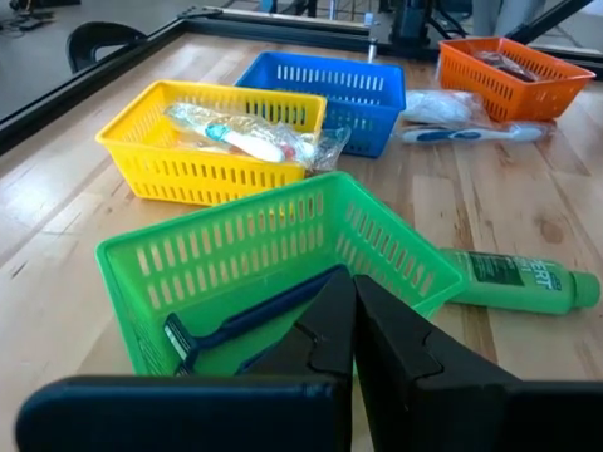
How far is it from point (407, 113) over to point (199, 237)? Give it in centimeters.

31.0 centimeters

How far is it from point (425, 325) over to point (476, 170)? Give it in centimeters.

35.3 centimeters

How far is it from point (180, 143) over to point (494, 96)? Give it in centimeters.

35.4 centimeters

